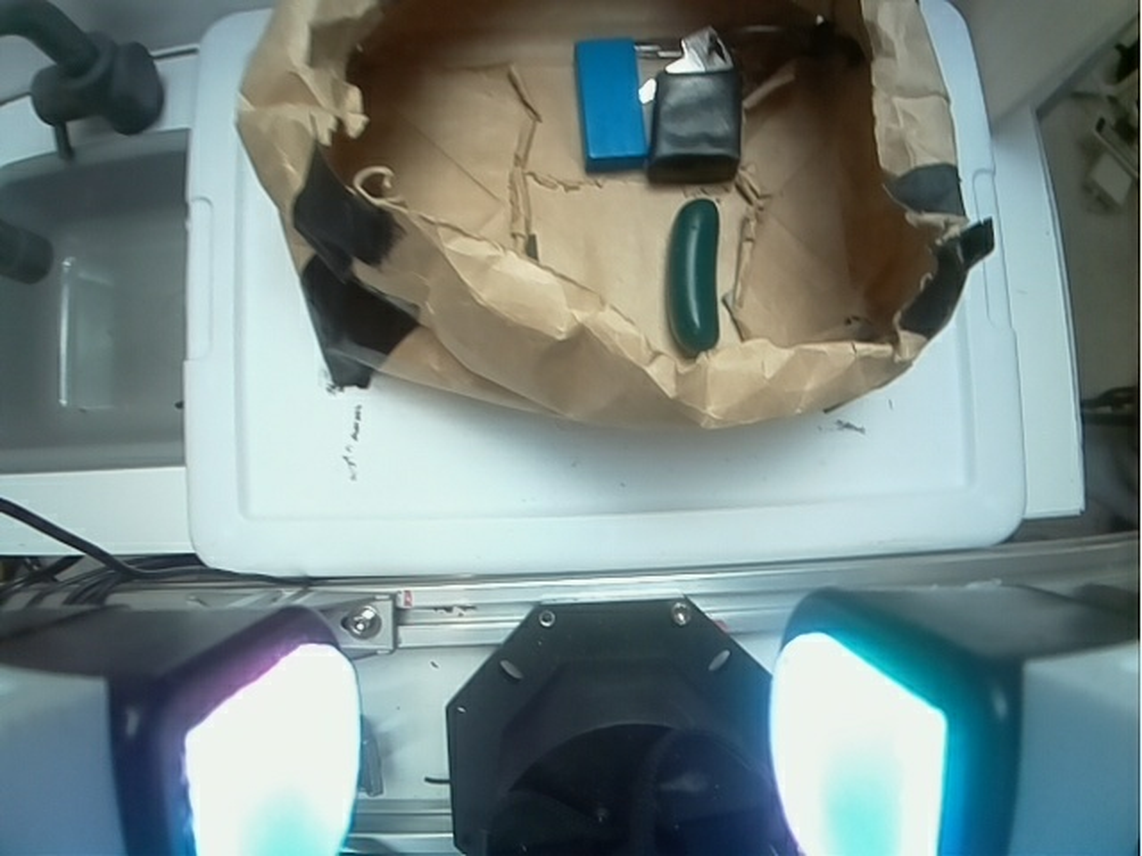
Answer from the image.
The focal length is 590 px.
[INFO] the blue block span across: 3 cm
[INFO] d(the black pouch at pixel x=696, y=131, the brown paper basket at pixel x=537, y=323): 15 cm
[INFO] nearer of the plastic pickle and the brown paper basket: The brown paper basket
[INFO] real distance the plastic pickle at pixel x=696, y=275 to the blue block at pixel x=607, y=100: 10 cm
